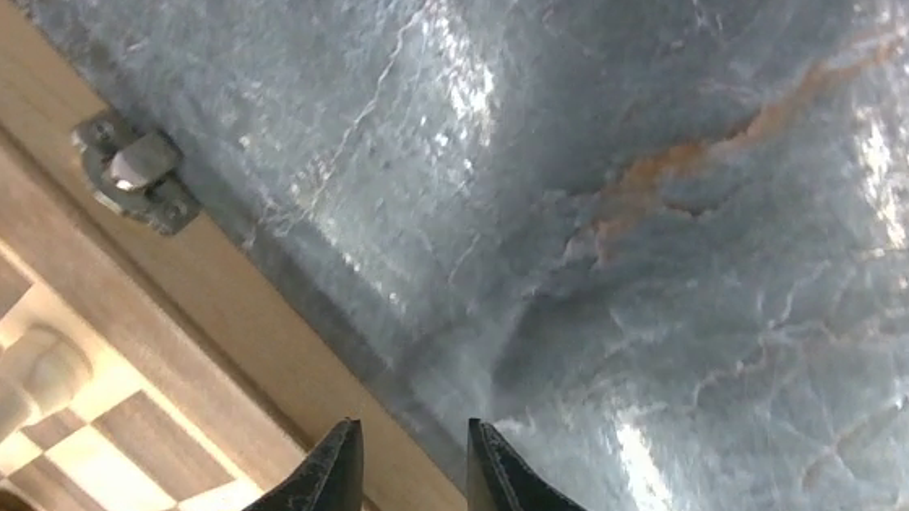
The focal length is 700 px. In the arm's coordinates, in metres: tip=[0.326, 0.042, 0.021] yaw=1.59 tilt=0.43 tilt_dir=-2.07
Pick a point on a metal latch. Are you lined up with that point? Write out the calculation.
Metal latch: pixel (135, 167)
Spot straight below the gripper: (435, 397)
Error right in the image ≈ -0.057 m
Error up in the image ≈ 0.052 m
Image right, in the arm's axes = (cos(yaw), sin(yaw)) = (cos(1.59), sin(1.59)) = (-0.019, 1.000)
Image up, in the arm's axes = (-sin(yaw), cos(yaw)) = (-1.000, -0.019)
Move = error right × image right + error up × image up = -0.057 × (-0.019, 1.000) + 0.052 × (-1.000, -0.019) = (-0.051, -0.058) m
New position = tip + move = (0.326, 0.042) + (-0.051, -0.058) = (0.275, -0.016) m
Length of the move = √((-0.051)² + (-0.058)²) = 0.077 m
Lined up (within 0.02 m)? 0.077 ≥ 0.02, so no
